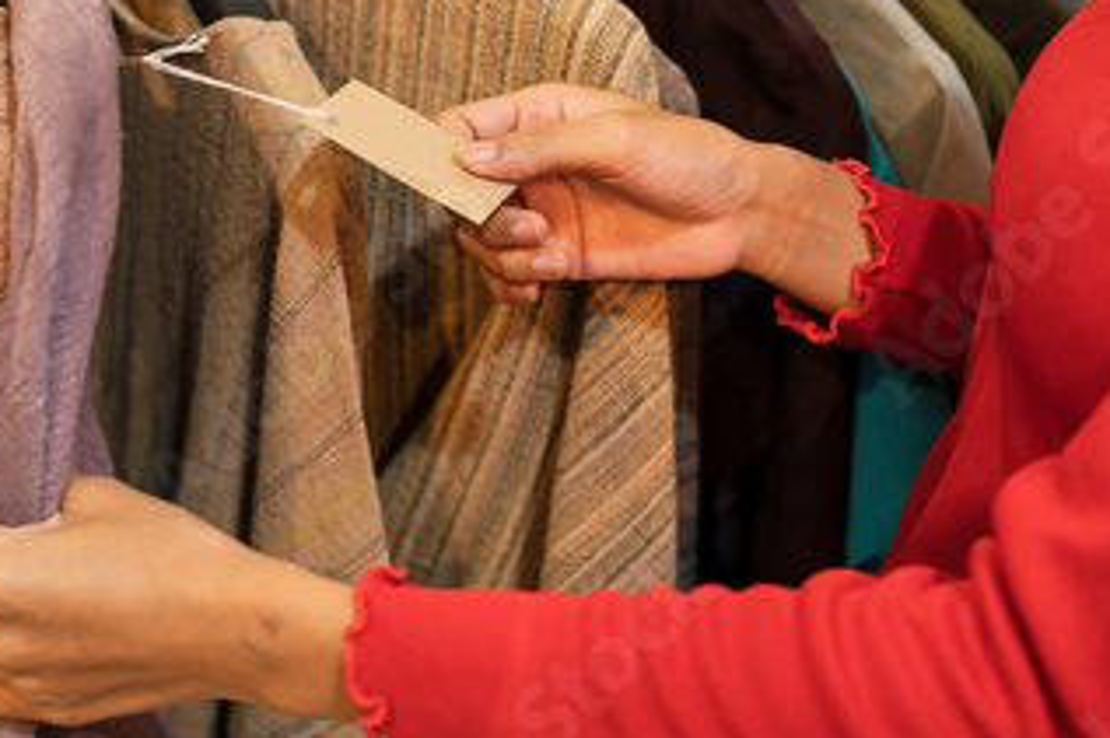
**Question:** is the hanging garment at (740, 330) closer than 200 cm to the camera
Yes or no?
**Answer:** Yes

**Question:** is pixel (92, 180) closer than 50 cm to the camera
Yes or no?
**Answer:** No

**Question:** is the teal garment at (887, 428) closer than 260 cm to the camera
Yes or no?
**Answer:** Yes

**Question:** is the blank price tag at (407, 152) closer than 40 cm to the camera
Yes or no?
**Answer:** No

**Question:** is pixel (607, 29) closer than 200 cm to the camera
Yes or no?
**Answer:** Yes

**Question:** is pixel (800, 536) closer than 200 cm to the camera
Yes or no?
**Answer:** Yes

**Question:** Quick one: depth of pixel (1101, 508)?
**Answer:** 81.0 cm

